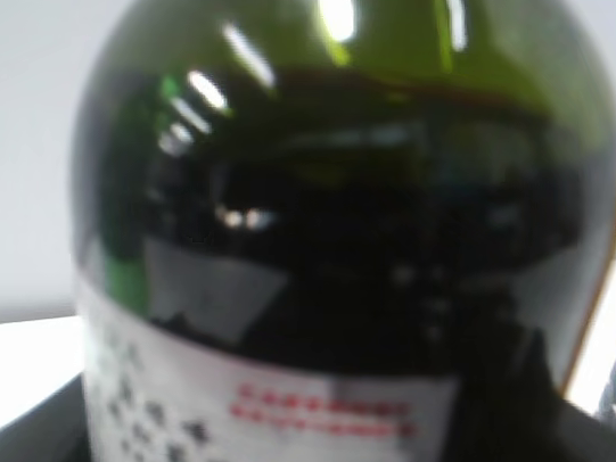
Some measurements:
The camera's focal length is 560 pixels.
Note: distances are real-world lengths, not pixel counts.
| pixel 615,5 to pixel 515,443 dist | 34cm |
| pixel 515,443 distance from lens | 8cm |
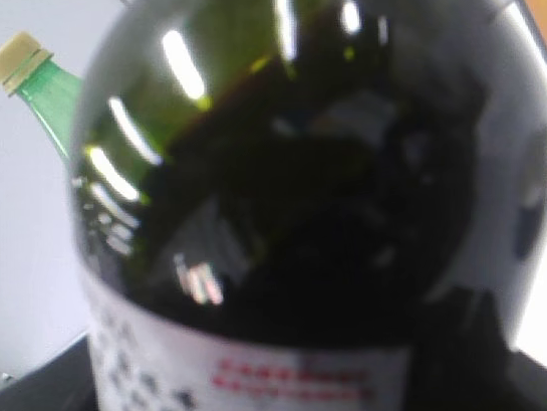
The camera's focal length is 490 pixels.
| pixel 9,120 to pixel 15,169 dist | 5cm |
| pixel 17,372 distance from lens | 57cm |
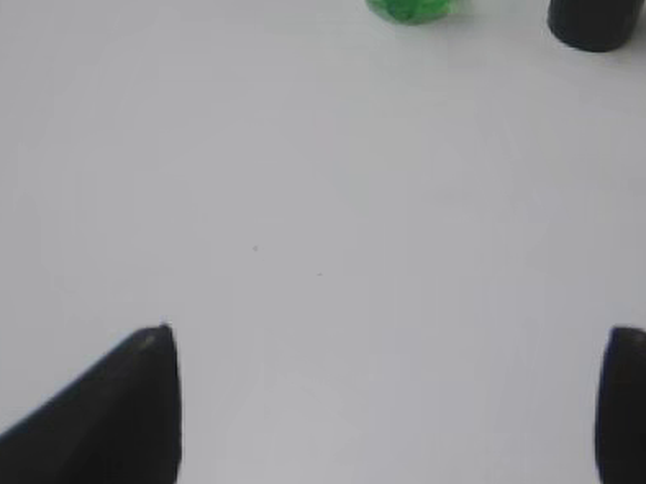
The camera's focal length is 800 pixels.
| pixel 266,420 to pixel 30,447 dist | 25cm |
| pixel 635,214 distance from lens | 40cm |
